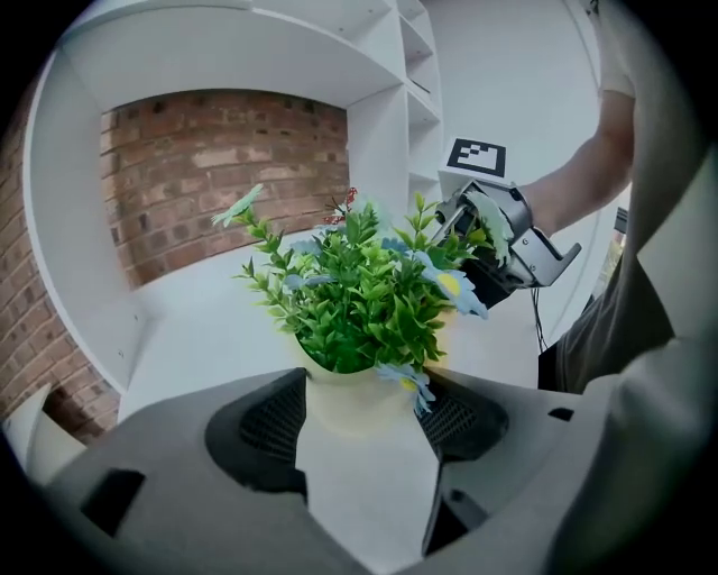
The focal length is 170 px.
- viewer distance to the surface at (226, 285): 36.4 centimeters
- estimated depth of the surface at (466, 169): 11.4 centimeters
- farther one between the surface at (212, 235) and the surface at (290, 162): the surface at (290, 162)
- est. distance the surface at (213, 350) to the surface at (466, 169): 37.5 centimeters
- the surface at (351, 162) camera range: 51.4 centimeters
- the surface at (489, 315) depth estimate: 24.8 centimeters
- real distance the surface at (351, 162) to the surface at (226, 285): 55.2 centimeters
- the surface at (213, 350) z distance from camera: 19.6 centimeters
